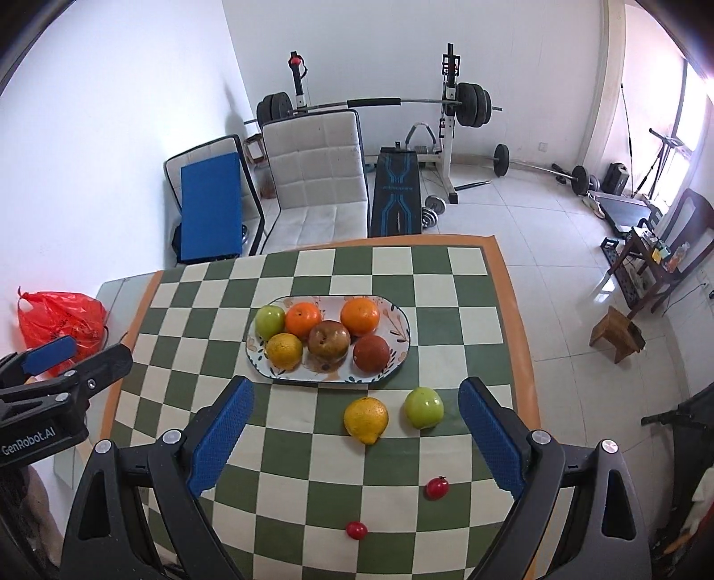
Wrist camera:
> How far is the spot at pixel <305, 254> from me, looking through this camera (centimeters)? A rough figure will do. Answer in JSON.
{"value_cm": 59}
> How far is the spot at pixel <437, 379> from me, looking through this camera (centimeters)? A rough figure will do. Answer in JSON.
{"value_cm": 41}
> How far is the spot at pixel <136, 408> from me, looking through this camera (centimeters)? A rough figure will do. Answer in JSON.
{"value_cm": 42}
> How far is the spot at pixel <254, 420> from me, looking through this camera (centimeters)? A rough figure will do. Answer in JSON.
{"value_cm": 40}
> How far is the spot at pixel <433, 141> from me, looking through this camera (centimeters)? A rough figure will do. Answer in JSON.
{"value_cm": 184}
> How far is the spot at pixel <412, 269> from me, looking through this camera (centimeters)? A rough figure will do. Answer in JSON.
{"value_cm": 54}
